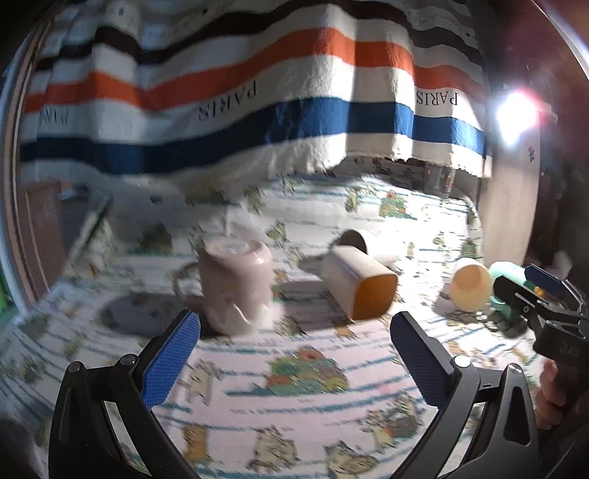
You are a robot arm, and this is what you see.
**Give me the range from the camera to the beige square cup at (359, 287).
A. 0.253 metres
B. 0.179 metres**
A. 0.253 metres

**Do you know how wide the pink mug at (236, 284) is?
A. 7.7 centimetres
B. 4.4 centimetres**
A. 7.7 centimetres

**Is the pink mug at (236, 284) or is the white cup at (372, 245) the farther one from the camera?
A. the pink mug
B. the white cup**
B. the white cup

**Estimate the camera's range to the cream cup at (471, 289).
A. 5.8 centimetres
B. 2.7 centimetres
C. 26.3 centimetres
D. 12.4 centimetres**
C. 26.3 centimetres

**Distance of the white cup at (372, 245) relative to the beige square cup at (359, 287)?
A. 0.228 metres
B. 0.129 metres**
B. 0.129 metres

